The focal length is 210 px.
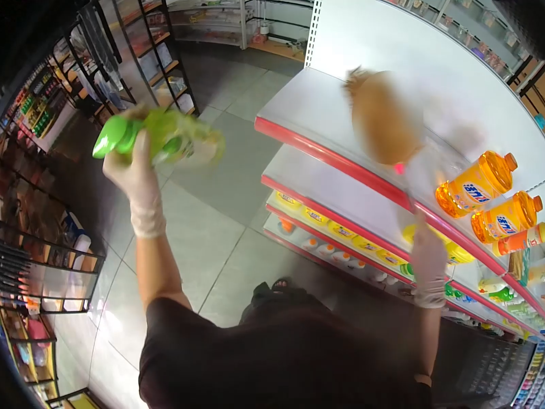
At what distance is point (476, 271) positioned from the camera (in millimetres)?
568

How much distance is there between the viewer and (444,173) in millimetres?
408

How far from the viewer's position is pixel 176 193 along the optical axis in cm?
146.8

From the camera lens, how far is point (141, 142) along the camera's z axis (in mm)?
175

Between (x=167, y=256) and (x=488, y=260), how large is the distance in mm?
785

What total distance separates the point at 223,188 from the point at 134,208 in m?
1.279

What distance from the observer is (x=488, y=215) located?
30.5cm

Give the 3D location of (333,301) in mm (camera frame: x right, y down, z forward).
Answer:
(435, 710, 1368)

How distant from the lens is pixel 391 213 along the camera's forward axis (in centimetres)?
61.8

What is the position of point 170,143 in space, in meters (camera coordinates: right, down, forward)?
(-0.116, -0.068, 0.210)

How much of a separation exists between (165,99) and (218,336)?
1.578 m

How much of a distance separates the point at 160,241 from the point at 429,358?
0.495 meters

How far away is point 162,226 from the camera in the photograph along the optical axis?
0.286 m

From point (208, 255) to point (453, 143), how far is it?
1410mm

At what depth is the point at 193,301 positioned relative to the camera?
3.991ft

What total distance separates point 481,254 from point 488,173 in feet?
0.912

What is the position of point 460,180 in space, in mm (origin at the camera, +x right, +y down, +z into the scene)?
(395, -54, 308)

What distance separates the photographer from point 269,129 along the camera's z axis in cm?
46.0
